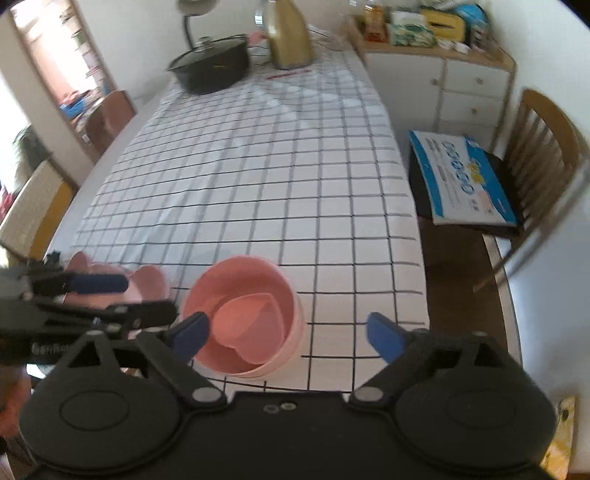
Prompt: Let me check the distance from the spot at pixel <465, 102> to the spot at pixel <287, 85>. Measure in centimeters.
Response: I'd say 69.5 cm.

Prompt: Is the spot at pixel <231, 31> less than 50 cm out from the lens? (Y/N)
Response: N

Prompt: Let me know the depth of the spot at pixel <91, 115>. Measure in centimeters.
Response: 94.0 cm, roughly.

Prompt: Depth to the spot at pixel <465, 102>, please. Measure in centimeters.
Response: Looks like 77.1 cm.

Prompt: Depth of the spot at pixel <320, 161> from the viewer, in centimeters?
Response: Depth: 44.9 cm.

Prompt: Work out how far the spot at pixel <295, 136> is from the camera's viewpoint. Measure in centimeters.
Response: Roughly 50.4 cm.

